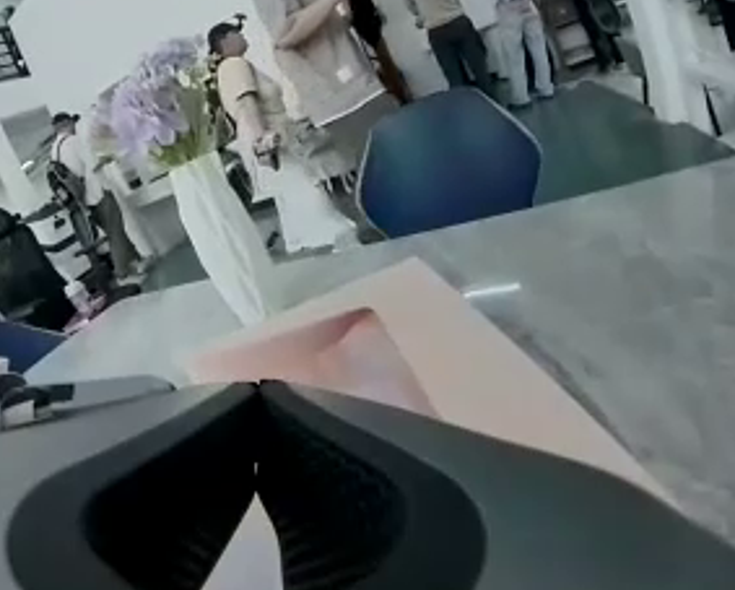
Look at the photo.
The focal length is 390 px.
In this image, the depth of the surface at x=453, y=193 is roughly 94.4 centimeters.
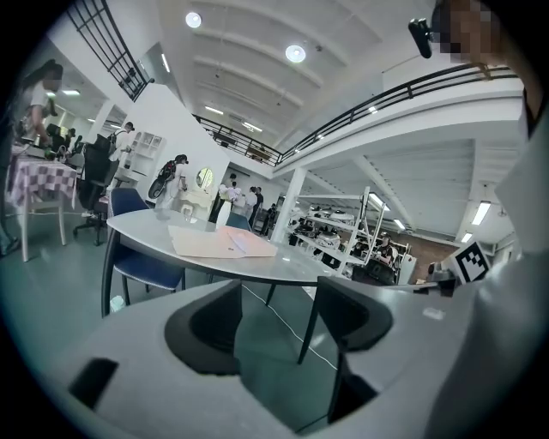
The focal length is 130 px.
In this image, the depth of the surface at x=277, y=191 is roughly 601.0 centimeters.
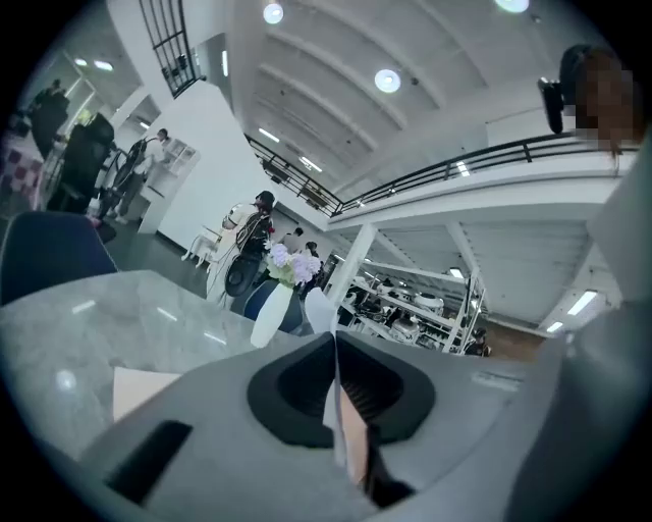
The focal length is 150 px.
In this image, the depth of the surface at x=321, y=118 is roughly 459.6 centimeters.
